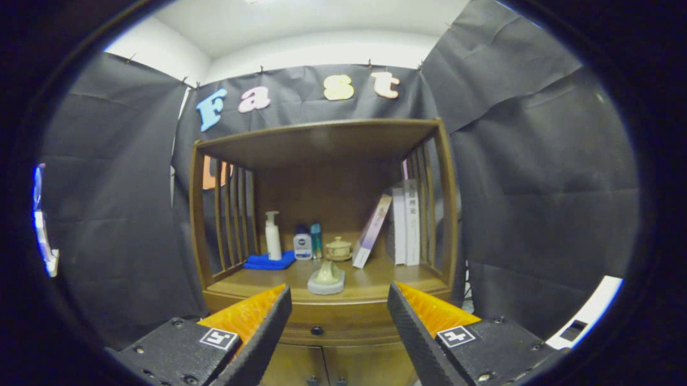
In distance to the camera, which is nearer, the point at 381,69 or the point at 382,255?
the point at 382,255

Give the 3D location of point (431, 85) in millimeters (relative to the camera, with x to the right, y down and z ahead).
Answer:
(634, -909, 1202)

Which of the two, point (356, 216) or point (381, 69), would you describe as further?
point (381, 69)

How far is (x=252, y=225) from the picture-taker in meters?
0.711

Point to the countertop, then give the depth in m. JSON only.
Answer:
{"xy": [369, 285], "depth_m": 0.419}

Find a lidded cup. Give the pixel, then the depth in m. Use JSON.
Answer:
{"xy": [338, 248], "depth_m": 0.639}

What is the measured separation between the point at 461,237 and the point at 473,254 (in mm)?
158

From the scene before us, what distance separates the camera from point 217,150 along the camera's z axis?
1.491ft

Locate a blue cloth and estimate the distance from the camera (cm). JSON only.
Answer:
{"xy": [269, 262], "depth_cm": 56.3}

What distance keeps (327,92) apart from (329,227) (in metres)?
1.064

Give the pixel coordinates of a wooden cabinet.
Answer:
(432, 183)

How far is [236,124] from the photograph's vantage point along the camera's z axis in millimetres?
1186

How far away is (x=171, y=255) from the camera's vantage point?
91.6 centimetres

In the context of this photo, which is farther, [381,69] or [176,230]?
[381,69]

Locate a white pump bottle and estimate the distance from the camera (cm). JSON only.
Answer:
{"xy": [272, 235], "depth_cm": 64.2}

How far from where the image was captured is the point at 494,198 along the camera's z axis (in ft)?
2.599

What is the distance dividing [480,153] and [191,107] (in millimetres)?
2001

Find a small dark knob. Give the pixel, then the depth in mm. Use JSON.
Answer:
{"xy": [317, 331], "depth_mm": 330}

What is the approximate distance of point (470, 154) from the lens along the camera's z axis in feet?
3.140

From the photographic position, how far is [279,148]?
0.515m

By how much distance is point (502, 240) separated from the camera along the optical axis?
0.715 metres

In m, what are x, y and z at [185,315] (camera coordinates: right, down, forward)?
(-1.078, 0.918, 0.836)

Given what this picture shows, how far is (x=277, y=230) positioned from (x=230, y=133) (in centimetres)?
95.2
